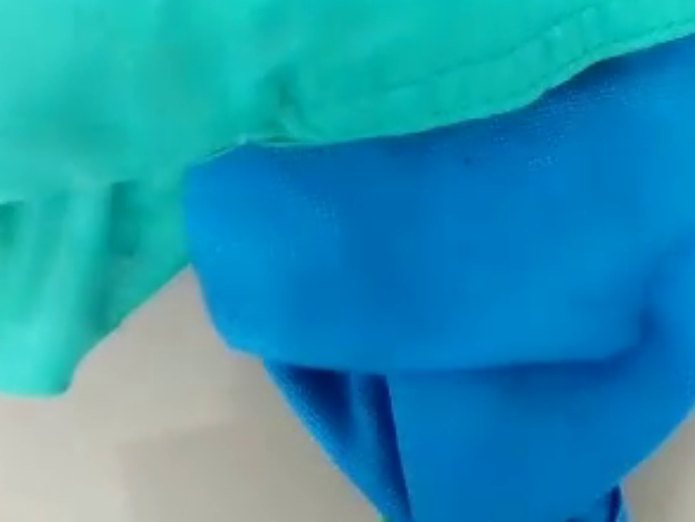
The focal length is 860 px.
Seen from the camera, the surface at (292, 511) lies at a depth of 8 inches.
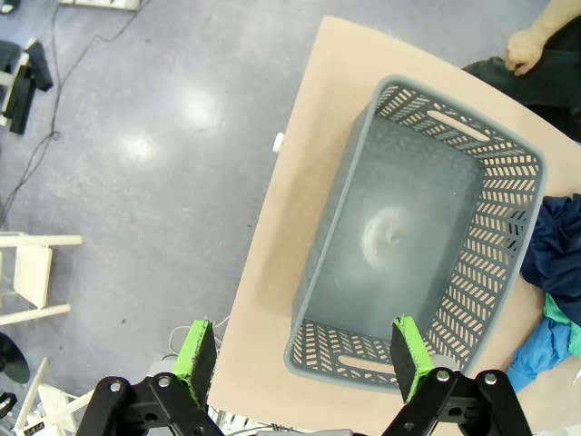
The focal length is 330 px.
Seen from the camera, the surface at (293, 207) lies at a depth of 16 inches.
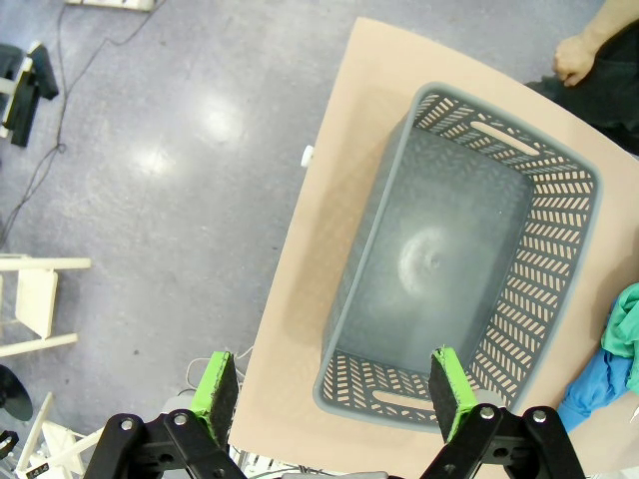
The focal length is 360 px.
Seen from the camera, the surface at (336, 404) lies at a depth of 12 inches.
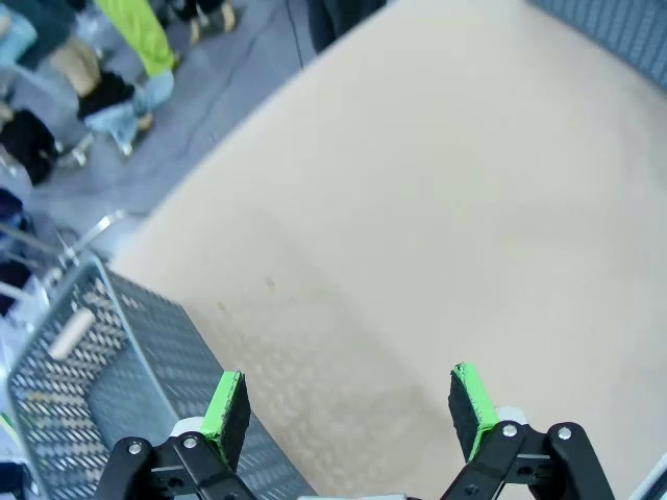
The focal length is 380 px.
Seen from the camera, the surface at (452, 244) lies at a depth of 13 inches.
